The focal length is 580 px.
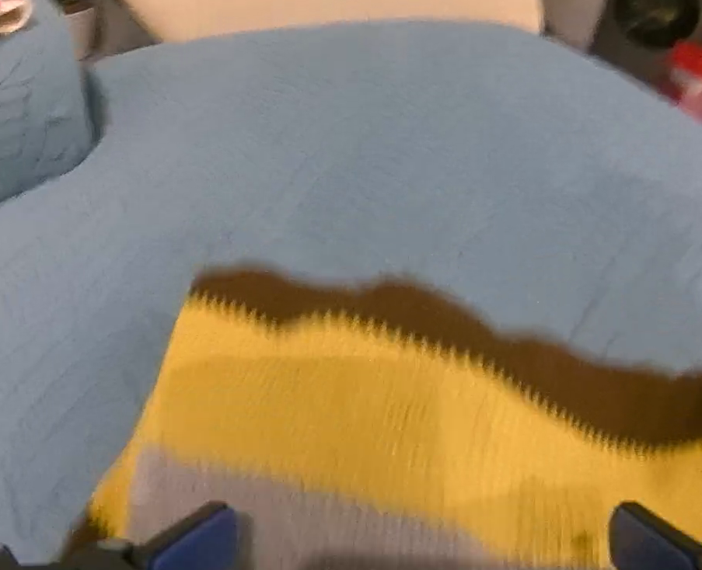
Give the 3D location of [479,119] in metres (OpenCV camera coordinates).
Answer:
(0.124, -0.170, 0.561)

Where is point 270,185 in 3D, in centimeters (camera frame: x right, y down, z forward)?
(-5.9, -7.2, 41.5)

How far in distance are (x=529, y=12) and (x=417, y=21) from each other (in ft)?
1.20

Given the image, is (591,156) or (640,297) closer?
(640,297)

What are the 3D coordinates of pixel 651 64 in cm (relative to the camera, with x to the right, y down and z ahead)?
(132.4, -107.8, 228.3)

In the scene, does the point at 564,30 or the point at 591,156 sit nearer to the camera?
the point at 591,156

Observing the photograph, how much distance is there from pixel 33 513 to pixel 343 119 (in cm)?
41.7

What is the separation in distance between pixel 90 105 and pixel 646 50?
2.54 meters

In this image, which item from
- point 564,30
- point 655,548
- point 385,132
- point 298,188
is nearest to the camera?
point 655,548

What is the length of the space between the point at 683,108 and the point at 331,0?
1.78 m

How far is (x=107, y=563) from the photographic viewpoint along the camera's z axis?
0.272 ft

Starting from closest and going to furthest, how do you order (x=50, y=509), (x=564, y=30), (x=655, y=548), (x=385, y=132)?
(x=655, y=548) → (x=50, y=509) → (x=385, y=132) → (x=564, y=30)

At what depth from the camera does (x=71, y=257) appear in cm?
34.0

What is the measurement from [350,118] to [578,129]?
25.9 centimetres

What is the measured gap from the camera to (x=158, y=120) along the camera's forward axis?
1.628 feet

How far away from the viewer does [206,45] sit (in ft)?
2.24

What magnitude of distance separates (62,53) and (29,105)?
0.06 meters

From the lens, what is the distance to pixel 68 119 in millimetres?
447

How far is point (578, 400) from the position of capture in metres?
0.25

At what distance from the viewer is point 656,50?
88.02 inches

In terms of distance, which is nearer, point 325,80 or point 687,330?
point 687,330

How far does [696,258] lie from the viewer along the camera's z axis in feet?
1.37

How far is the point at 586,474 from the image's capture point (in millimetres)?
221
